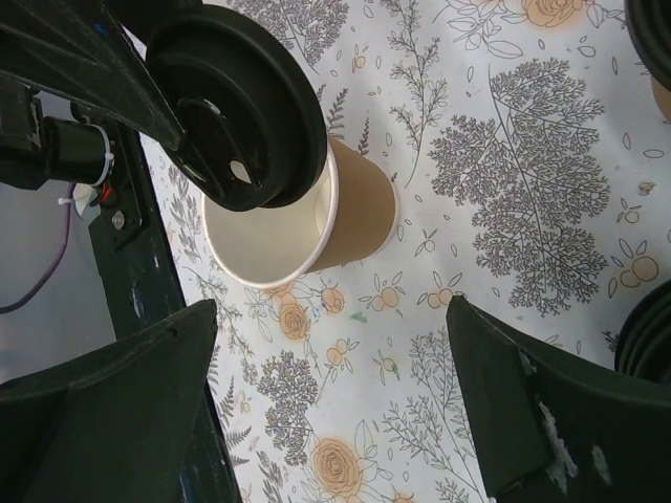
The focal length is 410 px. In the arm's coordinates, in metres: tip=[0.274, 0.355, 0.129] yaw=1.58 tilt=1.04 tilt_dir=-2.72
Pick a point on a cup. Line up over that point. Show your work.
Cup: at (343, 220)
Spot straight below the gripper: (441, 294)
Error right in the image ≈ -0.020 m
Error up in the image ≈ 0.037 m
Image right, in the arm's axes = (cos(yaw), sin(yaw)) = (cos(1.58), sin(1.58)) = (-0.009, 1.000)
Image up, in the arm's axes = (-sin(yaw), cos(yaw)) = (-1.000, -0.009)
Move = error right × image right + error up × image up = -0.020 × (-0.009, 1.000) + 0.037 × (-1.000, -0.009) = (-0.037, -0.020) m
New position = tip + move = (0.274, 0.355) + (-0.037, -0.020) = (0.237, 0.335) m
Length of the move = √((-0.037)² + (-0.020)²) = 0.042 m
Lined up before moving (within 0.02 m)? 0.042 ≥ 0.02, so no
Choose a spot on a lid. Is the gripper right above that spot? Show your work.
Lid: at (241, 96)
Spot straight below the gripper: (441, 294)
Error right in the image ≈ -0.023 m
Error up in the image ≈ 0.076 m
Image right, in the arm's axes = (cos(yaw), sin(yaw)) = (cos(1.58), sin(1.58)) = (-0.009, 1.000)
Image up, in the arm's axes = (-sin(yaw), cos(yaw)) = (-1.000, -0.009)
Move = error right × image right + error up × image up = -0.023 × (-0.009, 1.000) + 0.076 × (-1.000, -0.009) = (-0.076, -0.024) m
New position = tip + move = (0.274, 0.355) + (-0.076, -0.024) = (0.198, 0.331) m
Length of the move = √((-0.076)² + (-0.024)²) = 0.080 m
Lined up (within 0.02 m)? 0.080 ≥ 0.02, so no
